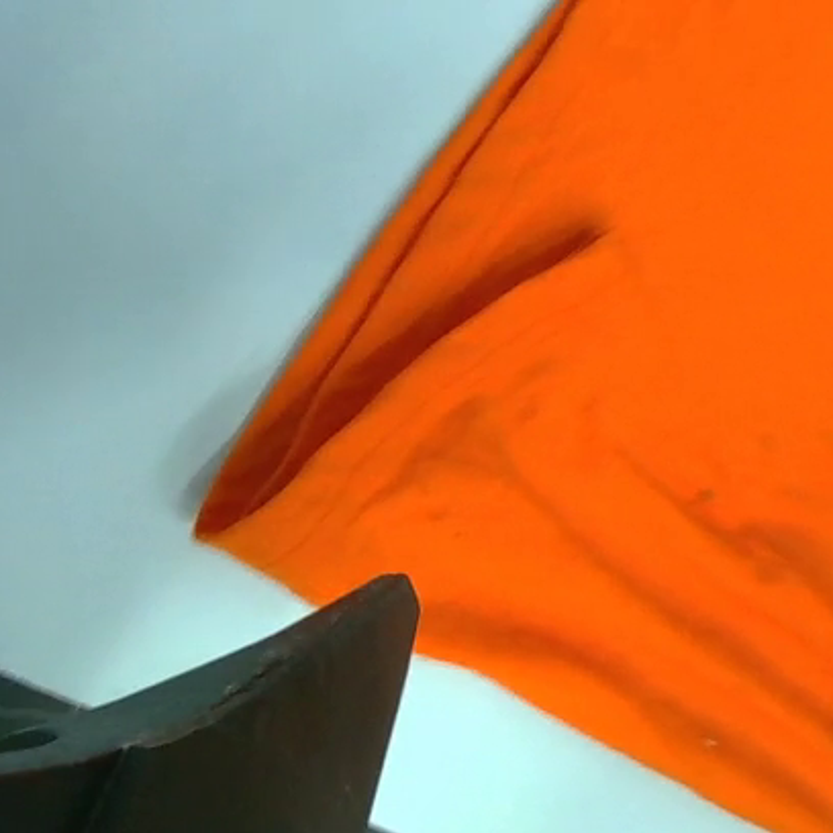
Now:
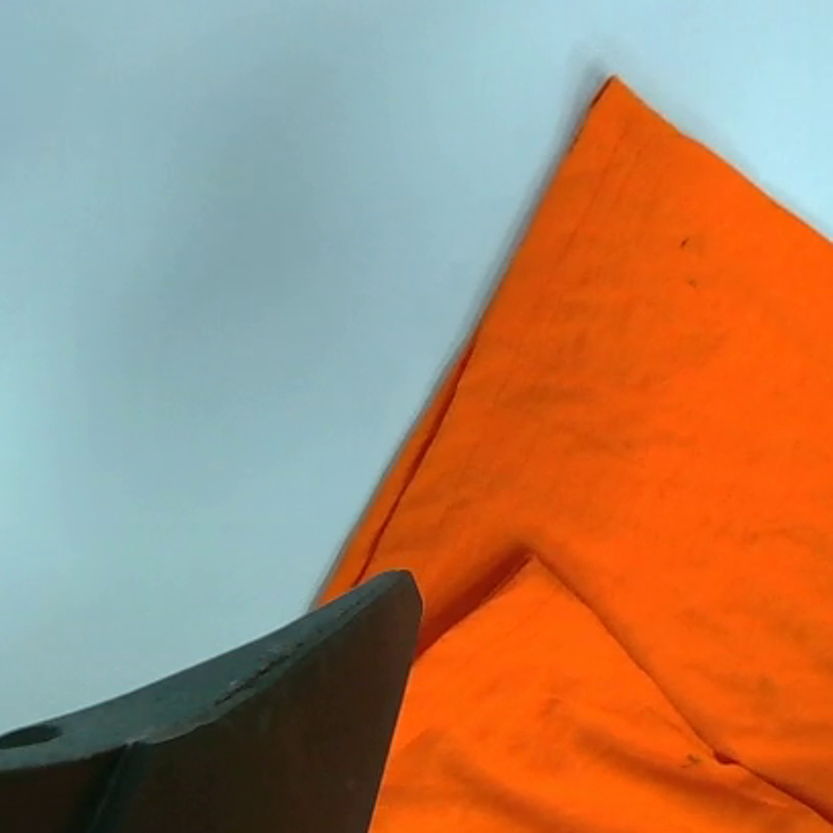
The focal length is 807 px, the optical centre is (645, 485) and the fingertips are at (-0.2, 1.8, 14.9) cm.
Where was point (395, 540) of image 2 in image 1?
[474, 175]
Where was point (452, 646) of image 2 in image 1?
[510, 311]
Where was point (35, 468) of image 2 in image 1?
out of view
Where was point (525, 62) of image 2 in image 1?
out of view
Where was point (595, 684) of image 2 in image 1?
[630, 396]
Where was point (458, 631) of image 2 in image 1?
[521, 294]
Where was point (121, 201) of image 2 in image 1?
out of view
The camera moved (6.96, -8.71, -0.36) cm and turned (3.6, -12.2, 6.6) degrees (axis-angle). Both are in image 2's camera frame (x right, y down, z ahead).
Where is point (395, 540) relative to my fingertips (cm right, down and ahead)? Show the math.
Same point in image 1: (474, 175)
Lens distortion: small
Corrected for the turn = (474, 175) rotated by (-3.6, 12.2, -6.6) degrees = (620, 250)
Disparity in y = 250 - 540 = -290 px
Pixels from centre = 250 - 485 = -235 px
Depth = (focal length · move down - pixels from centre · move ahead) / disparity = (807 · (-8.71) - (-235) · (-0.36)) / (-290) = (-7028.97 - 84.6) / (-290) = -7113.57 / (-290) = 24.5 cm
Right of the camera = (x - centre x) · depth / focal length = (395 - 645) · 24.5 / 807 = -7.6 cm
Down from the camera = (y - centre y) · depth / focal length = (540 - 485) · 24.5 / 807 = 1.7 cm
Offset = (right, down, depth) - fingertips = (-7.6, 1.7, 24.5) - (-0.2, 1.8, 14.9) = (-7.4, -0.1, 9.6) cm
Would the fingertips close on that exact spot? no
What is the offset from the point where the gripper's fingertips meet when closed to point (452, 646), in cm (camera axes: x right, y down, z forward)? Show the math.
Same point in image 1: (510, 311)
Lens distortion: small
Corrected for the turn = (510, 311) rotated by (-3.6, 12.2, -6.6) degrees = (668, 372)
Disparity in y = 372 - 646 = -274 px
Pixels from centre = 372 - 485 = -113 px
Depth = (focal length · move down - pixels from centre · move ahead) / disparity = (807 · (-8.71) - (-113) · (-0.36)) / (-274) = (-7028.97 - 40.68) / (-274) = -7069.65 / (-274) = 25.8 cm
Right of the camera = (x - centre x) · depth / focal length = (452 - 645) · 25.8 / 807 = -6.2 cm
Down from the camera = (y - centre y) · depth / focal length = (646 - 485) · 25.8 / 807 = 5.1 cm
Offset = (right, down, depth) - fingertips = (-6.2, 5.1, 25.8) - (-0.2, 1.8, 14.9) = (-6.0, 3.3, 10.9) cm
Would the fingertips close on that exact spot? no
